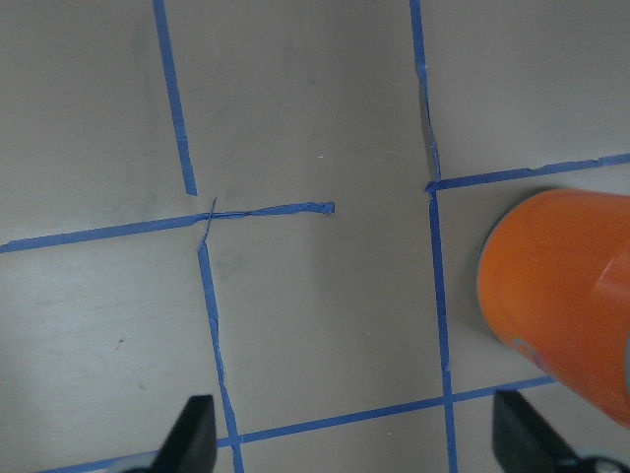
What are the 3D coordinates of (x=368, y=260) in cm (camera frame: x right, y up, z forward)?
(5.4, -2.3, 47.2)

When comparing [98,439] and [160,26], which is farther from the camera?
[98,439]

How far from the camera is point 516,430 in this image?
129 millimetres

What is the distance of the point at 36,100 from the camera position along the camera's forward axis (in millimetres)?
412

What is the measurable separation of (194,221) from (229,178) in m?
0.054

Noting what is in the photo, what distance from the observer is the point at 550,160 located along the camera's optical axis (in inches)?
18.88

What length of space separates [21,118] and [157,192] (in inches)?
5.34

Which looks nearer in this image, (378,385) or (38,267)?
(38,267)

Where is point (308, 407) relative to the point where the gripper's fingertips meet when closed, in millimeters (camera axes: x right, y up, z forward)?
(-20, -123, 329)

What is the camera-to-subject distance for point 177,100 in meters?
0.427

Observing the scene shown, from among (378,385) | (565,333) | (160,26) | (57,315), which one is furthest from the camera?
(378,385)

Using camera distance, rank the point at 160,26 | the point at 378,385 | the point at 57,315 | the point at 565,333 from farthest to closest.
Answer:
the point at 378,385
the point at 57,315
the point at 160,26
the point at 565,333

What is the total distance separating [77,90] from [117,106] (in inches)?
1.47

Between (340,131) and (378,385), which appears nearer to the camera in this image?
(340,131)

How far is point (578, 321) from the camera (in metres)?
0.337

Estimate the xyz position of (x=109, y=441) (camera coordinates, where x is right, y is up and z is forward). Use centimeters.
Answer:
(-21.3, -21.0, 46.9)

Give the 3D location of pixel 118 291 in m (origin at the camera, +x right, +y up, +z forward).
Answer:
(-0.193, -0.052, 0.447)

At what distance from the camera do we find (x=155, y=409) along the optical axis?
46.9 centimetres

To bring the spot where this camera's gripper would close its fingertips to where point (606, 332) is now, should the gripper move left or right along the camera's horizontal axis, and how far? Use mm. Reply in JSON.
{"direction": "right", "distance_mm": 187}

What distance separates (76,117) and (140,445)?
0.333m

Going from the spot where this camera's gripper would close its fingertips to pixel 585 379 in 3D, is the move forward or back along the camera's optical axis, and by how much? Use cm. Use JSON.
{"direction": "forward", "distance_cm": 17.8}

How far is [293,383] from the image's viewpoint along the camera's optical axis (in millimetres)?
483

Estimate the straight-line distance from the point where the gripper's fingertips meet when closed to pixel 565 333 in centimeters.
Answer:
26.0

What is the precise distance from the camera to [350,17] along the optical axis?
434 millimetres

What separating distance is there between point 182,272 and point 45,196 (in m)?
0.143

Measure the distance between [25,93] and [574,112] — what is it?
53.5cm

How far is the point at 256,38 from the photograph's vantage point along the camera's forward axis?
427 mm
